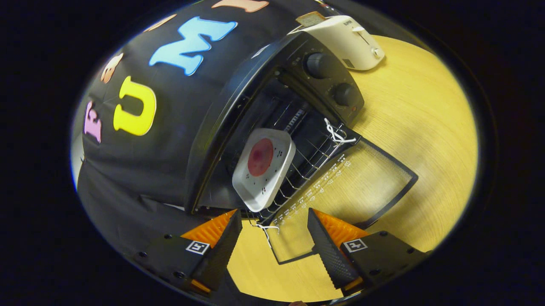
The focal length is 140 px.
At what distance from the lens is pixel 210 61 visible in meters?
0.382

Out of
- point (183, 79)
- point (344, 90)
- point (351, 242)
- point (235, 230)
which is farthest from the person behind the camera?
point (183, 79)

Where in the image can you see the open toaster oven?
[272,123]

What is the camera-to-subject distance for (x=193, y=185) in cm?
14.9

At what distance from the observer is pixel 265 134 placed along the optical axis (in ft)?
0.816

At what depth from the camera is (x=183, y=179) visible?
2.107ft

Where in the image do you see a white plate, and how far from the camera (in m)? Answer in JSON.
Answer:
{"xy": [265, 169], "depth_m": 0.217}

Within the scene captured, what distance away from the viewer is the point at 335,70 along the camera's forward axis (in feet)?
0.403

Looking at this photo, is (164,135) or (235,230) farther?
(164,135)

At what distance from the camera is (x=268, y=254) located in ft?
0.717

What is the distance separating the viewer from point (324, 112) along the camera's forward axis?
0.543ft

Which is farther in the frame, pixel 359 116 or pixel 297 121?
pixel 297 121

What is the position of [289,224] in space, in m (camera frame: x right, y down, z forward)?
(0.025, 0.151, 0.230)

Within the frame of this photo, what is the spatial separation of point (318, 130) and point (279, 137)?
0.236 ft

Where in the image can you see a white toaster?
[346,40]

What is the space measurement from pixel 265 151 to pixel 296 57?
174mm

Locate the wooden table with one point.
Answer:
[425,127]

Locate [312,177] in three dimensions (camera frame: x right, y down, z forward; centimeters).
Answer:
(6.6, 4.7, 24.2)

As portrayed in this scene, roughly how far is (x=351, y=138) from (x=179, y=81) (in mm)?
647

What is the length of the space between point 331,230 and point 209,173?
14.4 cm

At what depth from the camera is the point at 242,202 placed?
0.249 m

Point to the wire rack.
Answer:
(315, 157)
